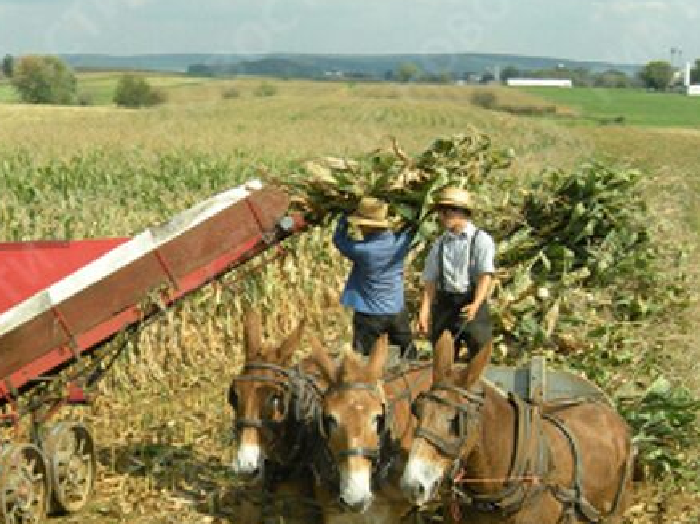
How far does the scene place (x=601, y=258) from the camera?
1220 centimetres

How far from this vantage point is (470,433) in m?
6.60

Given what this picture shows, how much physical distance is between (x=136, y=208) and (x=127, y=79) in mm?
45361

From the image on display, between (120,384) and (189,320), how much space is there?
1310 mm

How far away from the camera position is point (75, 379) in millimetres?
10220

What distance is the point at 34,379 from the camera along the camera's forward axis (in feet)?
32.6

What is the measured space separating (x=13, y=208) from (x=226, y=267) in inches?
294

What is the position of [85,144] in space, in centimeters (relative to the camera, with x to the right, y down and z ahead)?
(-702, -313, 3268)

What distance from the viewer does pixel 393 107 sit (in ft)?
189

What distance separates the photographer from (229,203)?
10167mm

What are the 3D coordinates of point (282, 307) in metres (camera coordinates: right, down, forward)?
(-0.88, 0.59, 15.91)

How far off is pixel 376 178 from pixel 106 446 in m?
3.80

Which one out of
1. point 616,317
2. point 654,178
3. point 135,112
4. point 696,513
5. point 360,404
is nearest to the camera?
point 360,404

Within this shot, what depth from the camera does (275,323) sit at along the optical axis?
1564 centimetres

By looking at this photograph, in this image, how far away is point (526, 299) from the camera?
11250 millimetres

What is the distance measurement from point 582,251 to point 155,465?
4638 mm

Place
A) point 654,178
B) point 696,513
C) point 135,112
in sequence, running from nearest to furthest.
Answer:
point 696,513
point 654,178
point 135,112

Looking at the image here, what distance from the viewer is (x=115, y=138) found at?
3558cm

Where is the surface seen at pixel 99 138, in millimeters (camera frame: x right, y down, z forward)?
(-7276, -3611, 35827)

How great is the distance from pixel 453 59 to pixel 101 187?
19.4 m

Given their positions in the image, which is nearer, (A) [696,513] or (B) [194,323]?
(A) [696,513]

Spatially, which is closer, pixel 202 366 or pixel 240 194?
pixel 240 194

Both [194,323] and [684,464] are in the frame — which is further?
[194,323]
